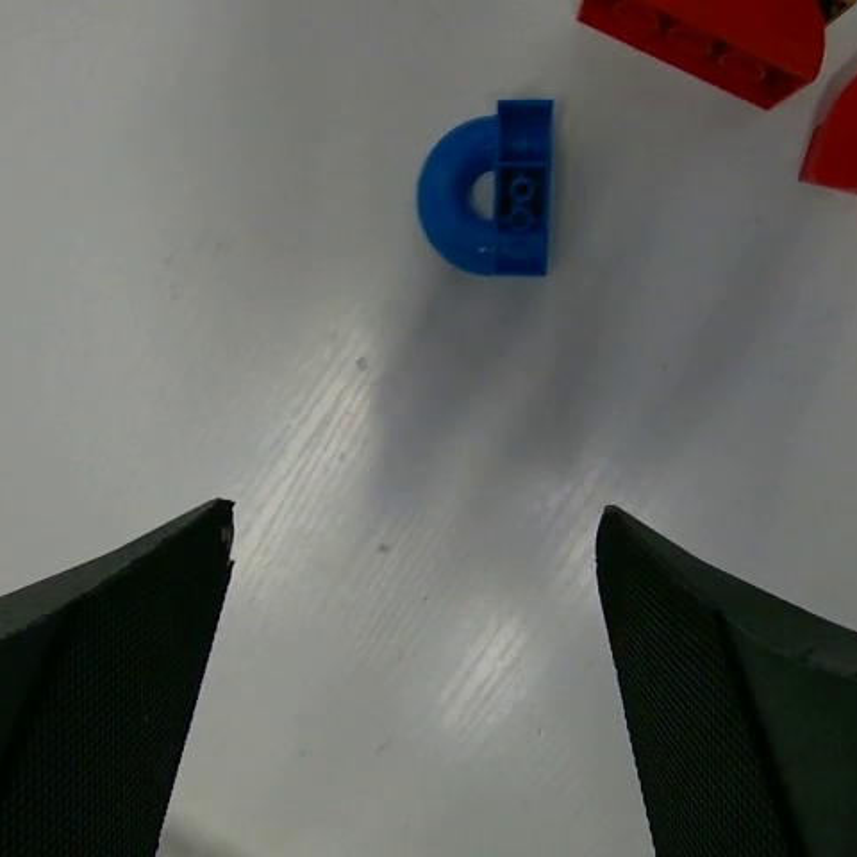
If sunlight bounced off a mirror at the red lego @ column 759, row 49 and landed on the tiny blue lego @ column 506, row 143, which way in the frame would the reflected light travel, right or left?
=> left
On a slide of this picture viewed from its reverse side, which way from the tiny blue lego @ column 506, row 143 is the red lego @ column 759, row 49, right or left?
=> left
